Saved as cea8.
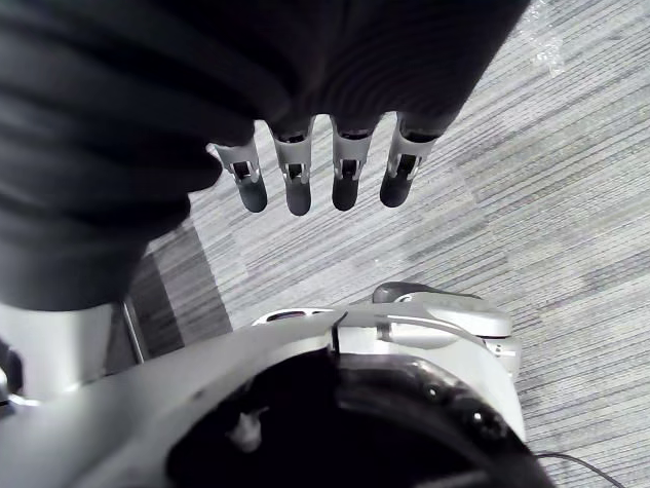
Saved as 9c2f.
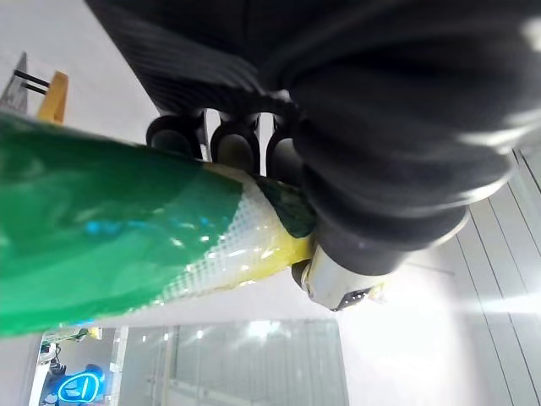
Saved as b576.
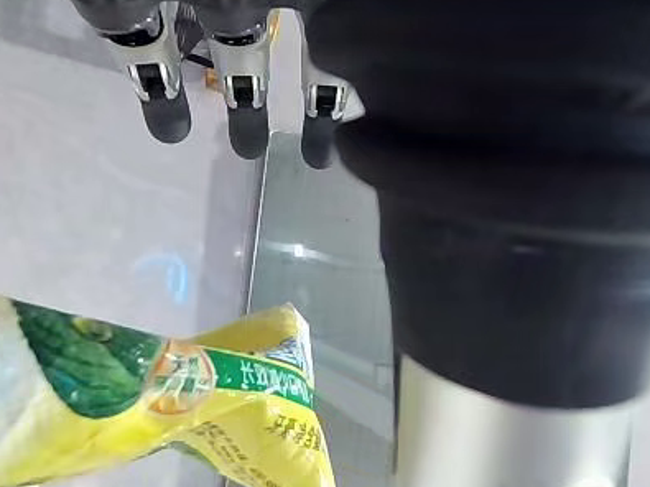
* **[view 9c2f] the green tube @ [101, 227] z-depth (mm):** 45
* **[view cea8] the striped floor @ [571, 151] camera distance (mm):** 461
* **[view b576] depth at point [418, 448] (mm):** 86
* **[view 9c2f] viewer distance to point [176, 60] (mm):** 68
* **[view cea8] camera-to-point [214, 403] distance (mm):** 64
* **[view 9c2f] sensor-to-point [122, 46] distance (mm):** 67
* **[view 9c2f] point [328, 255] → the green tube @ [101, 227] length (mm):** 64
